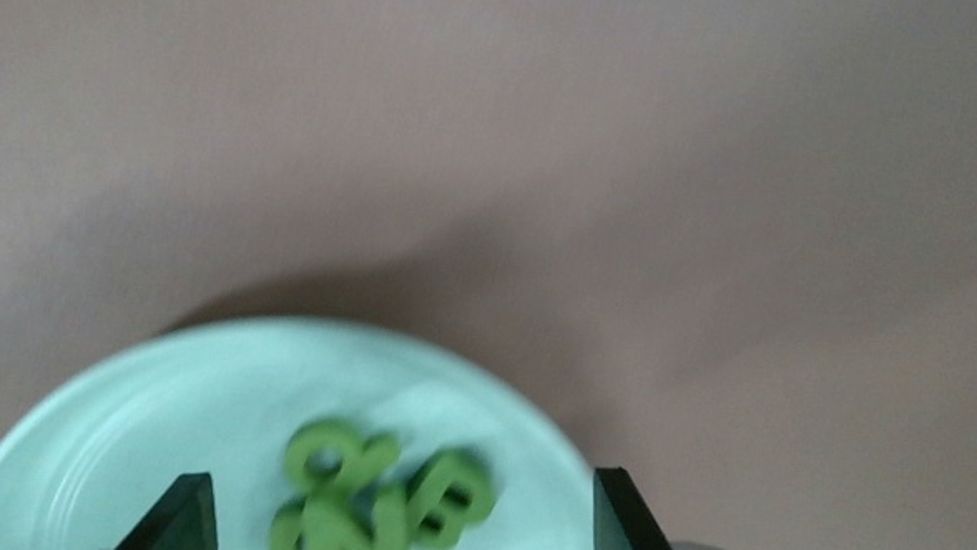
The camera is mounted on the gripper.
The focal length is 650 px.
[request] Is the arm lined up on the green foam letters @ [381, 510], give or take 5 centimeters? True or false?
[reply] True
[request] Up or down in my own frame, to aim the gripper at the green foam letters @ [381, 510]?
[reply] Down
